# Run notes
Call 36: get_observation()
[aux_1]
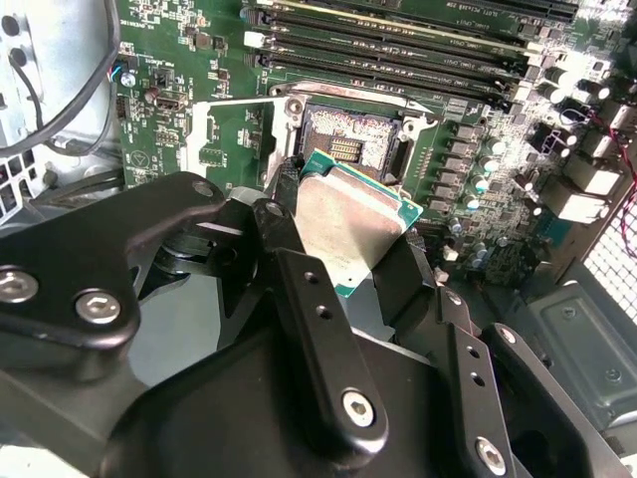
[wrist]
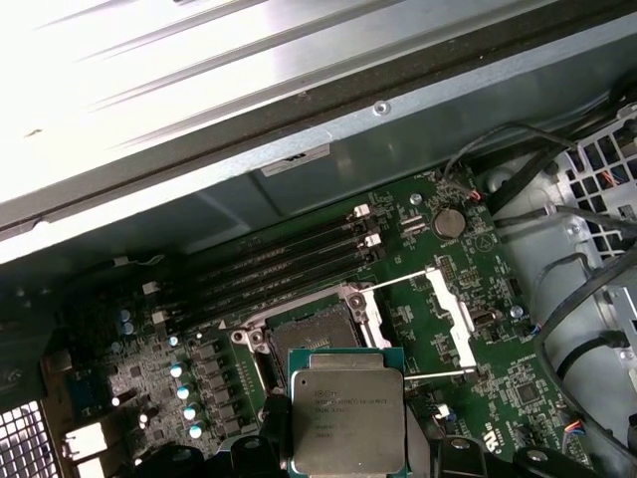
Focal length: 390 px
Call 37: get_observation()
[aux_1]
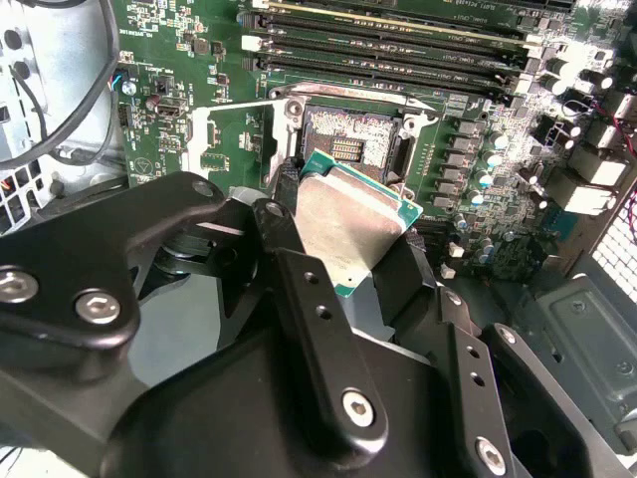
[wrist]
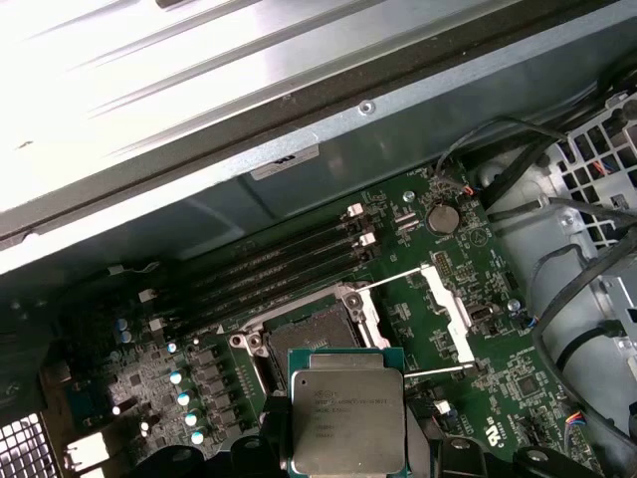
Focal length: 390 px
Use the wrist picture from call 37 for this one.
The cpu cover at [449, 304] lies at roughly 22 cm from the camera.
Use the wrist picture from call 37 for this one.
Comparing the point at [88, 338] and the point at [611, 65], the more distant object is the point at [88, 338].
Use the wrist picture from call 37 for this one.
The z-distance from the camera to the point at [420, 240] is 27 cm.
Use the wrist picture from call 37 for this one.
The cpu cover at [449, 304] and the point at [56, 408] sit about 25 cm from each other.
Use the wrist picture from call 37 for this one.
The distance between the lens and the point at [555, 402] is 26 cm.
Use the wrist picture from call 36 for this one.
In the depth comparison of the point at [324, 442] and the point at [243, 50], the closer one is the point at [324, 442].
